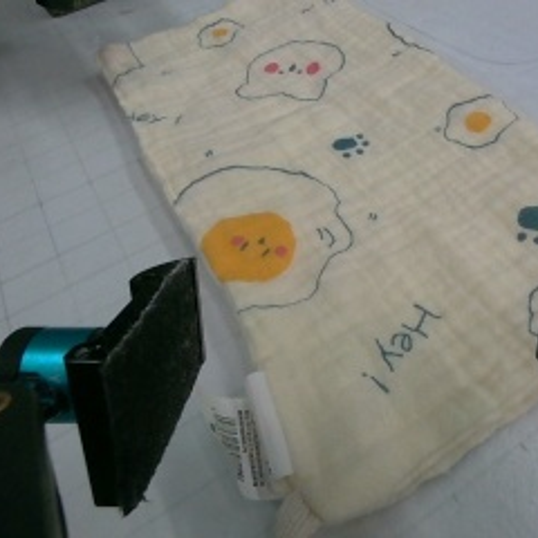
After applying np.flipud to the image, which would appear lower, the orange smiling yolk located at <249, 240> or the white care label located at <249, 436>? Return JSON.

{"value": "the orange smiling yolk"}

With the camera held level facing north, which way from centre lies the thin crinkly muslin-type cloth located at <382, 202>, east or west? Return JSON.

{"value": "east"}

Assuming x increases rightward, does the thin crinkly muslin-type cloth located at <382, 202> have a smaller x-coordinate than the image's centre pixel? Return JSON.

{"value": "no"}

